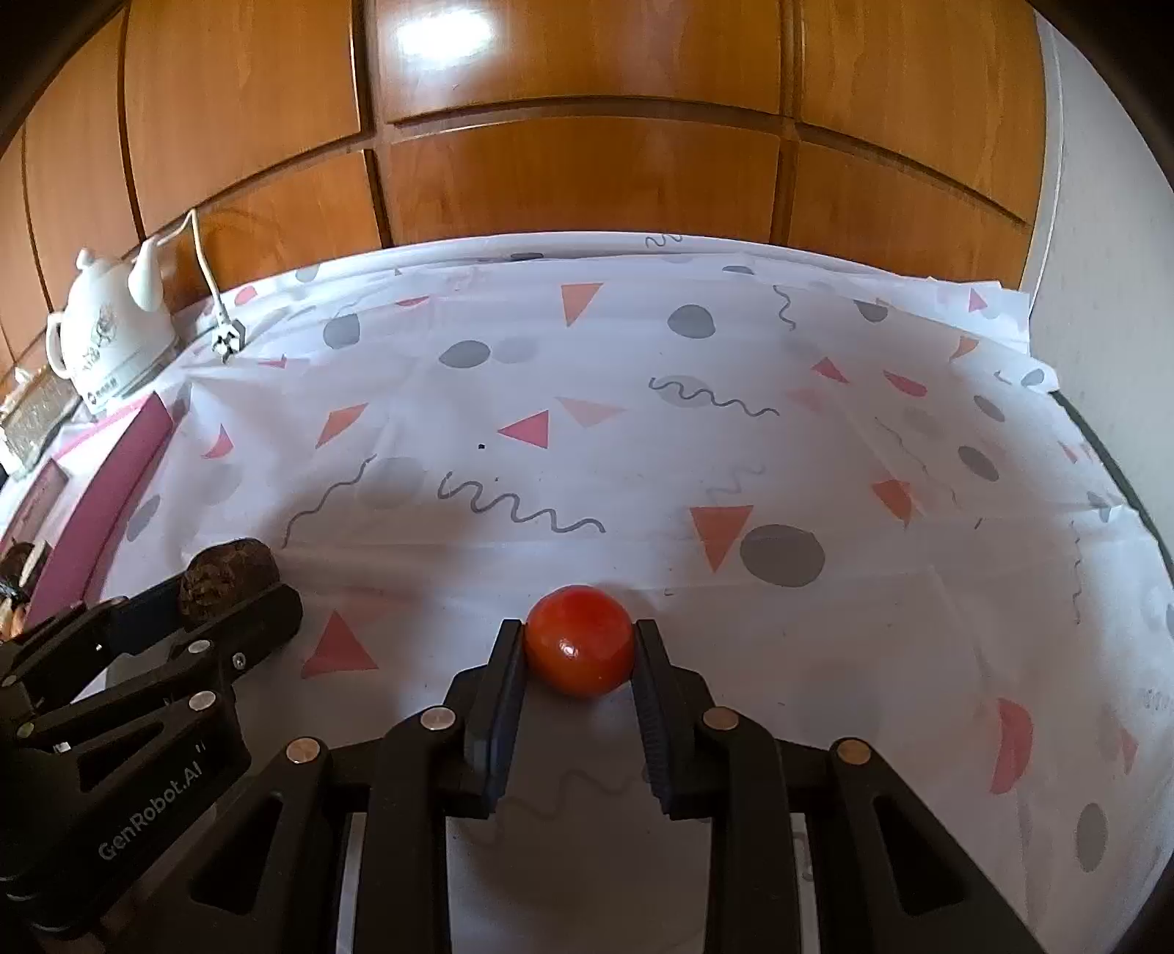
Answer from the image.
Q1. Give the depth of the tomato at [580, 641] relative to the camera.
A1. 11.0 centimeters or so.

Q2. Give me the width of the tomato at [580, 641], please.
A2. Close to 2.8 centimeters.

